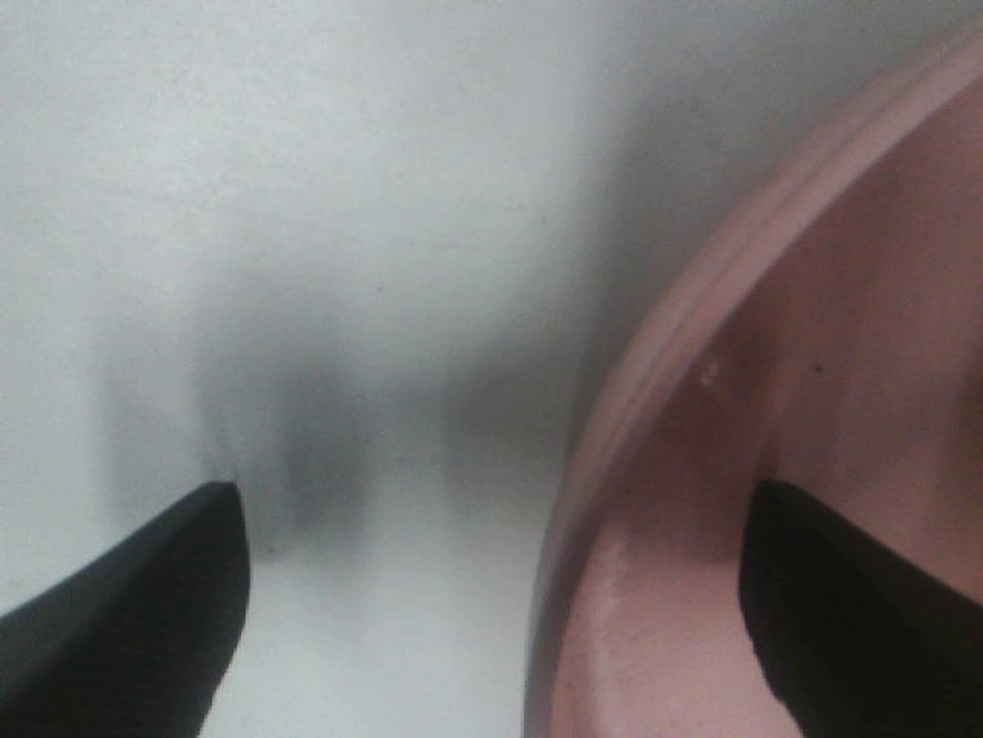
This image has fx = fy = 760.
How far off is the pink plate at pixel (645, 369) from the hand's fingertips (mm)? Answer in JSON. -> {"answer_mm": 36}
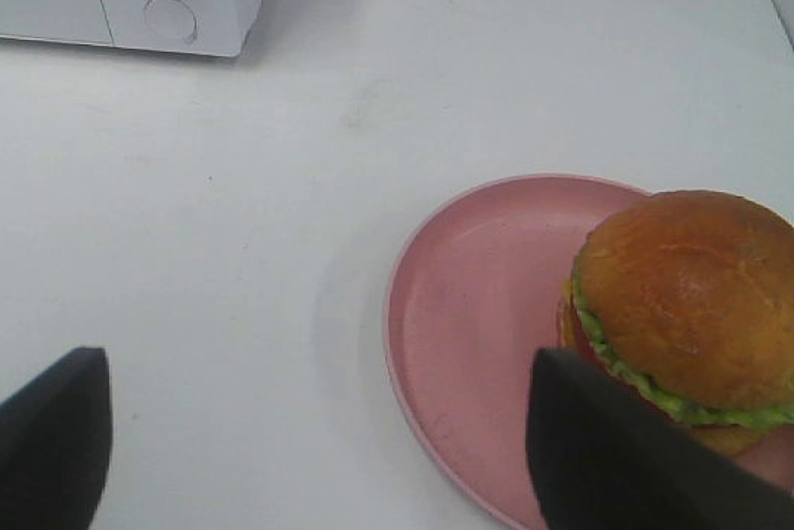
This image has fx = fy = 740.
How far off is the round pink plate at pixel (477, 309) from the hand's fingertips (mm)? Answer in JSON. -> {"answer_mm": 297}
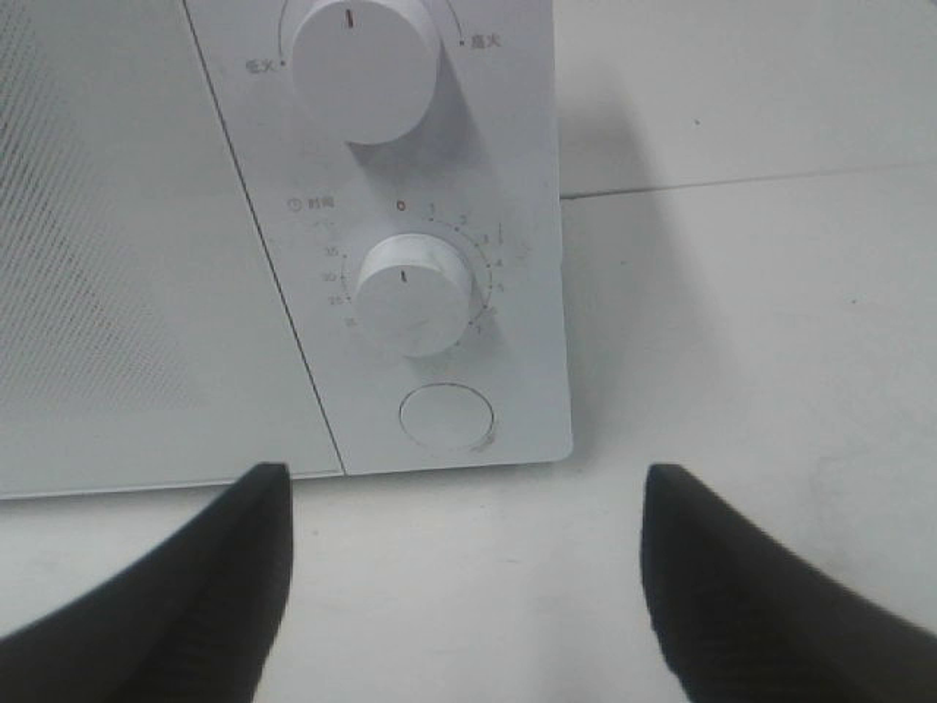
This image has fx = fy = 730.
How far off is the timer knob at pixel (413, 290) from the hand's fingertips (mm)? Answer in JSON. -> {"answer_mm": 109}
